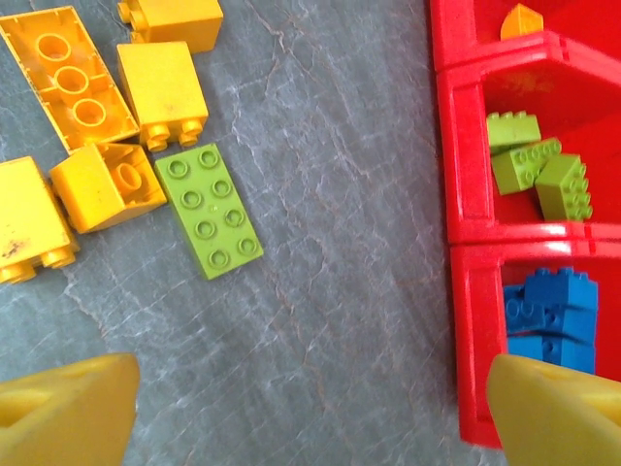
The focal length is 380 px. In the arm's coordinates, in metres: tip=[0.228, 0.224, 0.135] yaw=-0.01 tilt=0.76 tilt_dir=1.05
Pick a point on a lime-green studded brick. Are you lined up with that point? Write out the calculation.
Lime-green studded brick: at (195, 177)
Spot straight below the gripper: (218, 335)
Error right in the image ≈ -0.020 m
Error up in the image ≈ 0.078 m
Image right, in the arm's axes = (cos(yaw), sin(yaw)) = (cos(-0.01), sin(-0.01)) = (1.000, -0.010)
Image up, in the arm's axes = (-sin(yaw), cos(yaw)) = (0.010, 1.000)
Move = error right × image right + error up × image up = -0.020 × (1.000, -0.010) + 0.078 × (0.010, 1.000) = (-0.019, 0.078) m
Target = tip + move = (0.228, 0.224) + (-0.019, 0.078) = (0.209, 0.302) m
Distance to move = √((-0.019)² + 0.078²) = 0.080 m
Lined up (within 0.02 m)? 0.080 ≥ 0.02, so no
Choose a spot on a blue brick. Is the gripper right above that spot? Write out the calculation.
Blue brick: at (566, 288)
Spot straight below the gripper: (218, 335)
Error right in the image ≈ 0.208 m
Error up in the image ≈ 0.026 m
Image right, in the arm's axes = (cos(yaw), sin(yaw)) = (cos(-0.01), sin(-0.01)) = (1.000, -0.010)
Image up, in the arm's axes = (-sin(yaw), cos(yaw)) = (0.010, 1.000)
Move = error right × image right + error up × image up = 0.208 × (1.000, -0.010) + 0.026 × (0.010, 1.000) = (0.208, 0.024) m
Target = tip + move = (0.228, 0.224) + (0.208, 0.024) = (0.436, 0.248) m
Distance to move = √(0.208² + 0.024²) = 0.209 m
Lined up (within 0.02 m)? 0.209 ≥ 0.02, so no
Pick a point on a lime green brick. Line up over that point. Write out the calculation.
Lime green brick: at (561, 184)
Spot straight below the gripper: (218, 335)
Error right in the image ≈ 0.237 m
Error up in the image ≈ 0.103 m
Image right, in the arm's axes = (cos(yaw), sin(yaw)) = (cos(-0.01), sin(-0.01)) = (1.000, -0.010)
Image up, in the arm's axes = (-sin(yaw), cos(yaw)) = (0.010, 1.000)
Move = error right × image right + error up × image up = 0.237 × (1.000, -0.010) + 0.103 × (0.010, 1.000) = (0.238, 0.101) m
Target = tip + move = (0.228, 0.224) + (0.238, 0.101) = (0.466, 0.325) m
Distance to move = √(0.238² + 0.101²) = 0.259 m
Already lined up (within 0.02 m)? 0.259 ≥ 0.02, so no
